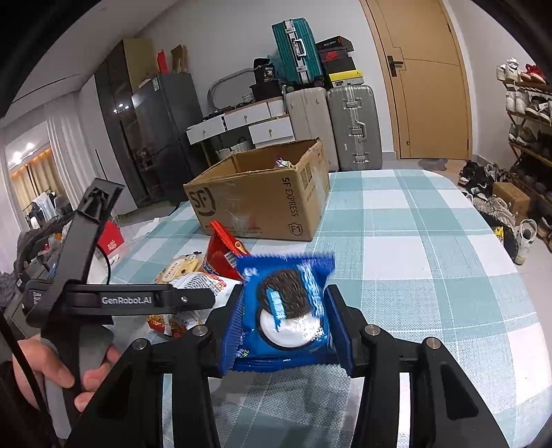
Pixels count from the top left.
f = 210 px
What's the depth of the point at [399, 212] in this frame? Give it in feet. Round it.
Approximately 1 ft

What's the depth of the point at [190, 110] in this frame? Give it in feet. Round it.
Approximately 7 ft

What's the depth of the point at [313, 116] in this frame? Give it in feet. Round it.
Approximately 5 ft

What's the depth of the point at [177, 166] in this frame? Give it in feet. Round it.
Approximately 7 ft

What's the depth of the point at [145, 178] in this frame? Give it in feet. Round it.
Approximately 8 ft

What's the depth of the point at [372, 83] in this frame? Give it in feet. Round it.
Approximately 5 ft

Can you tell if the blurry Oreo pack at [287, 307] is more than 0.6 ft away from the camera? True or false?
False

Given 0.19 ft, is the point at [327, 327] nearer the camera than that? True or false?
False

